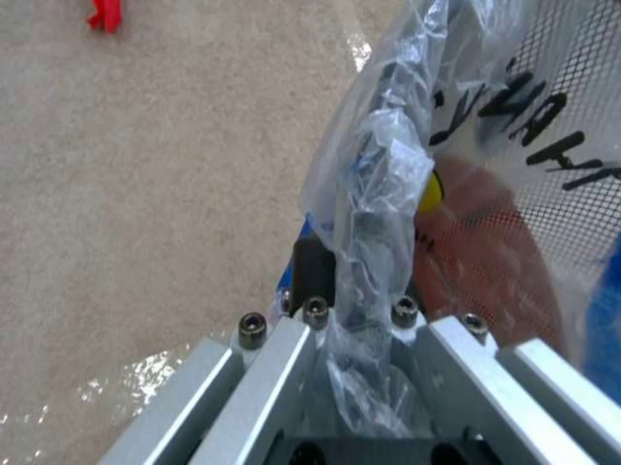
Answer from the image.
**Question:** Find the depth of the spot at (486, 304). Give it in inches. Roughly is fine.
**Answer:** Depth: 9 inches.

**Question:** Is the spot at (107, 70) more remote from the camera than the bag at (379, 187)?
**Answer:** yep

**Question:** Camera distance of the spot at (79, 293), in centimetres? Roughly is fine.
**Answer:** Close to 36 centimetres.

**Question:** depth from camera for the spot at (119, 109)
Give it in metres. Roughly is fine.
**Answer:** About 0.44 metres.

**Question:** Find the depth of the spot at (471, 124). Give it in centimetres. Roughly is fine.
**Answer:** Depth: 18 centimetres.

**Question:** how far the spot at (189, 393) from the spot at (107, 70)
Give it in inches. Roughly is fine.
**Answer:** 20 inches

